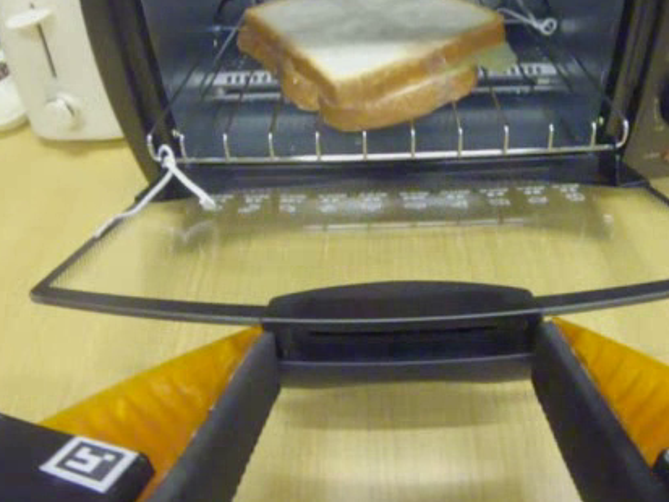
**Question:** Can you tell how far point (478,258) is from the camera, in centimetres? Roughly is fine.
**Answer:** 27 cm

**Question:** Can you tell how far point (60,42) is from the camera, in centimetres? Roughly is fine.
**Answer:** 29 cm

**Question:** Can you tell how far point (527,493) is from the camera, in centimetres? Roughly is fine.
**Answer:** 18 cm

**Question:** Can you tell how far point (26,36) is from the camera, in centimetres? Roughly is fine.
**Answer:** 29 cm

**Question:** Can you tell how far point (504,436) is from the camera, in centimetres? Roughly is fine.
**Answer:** 20 cm

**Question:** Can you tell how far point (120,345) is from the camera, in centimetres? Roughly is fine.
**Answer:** 24 cm

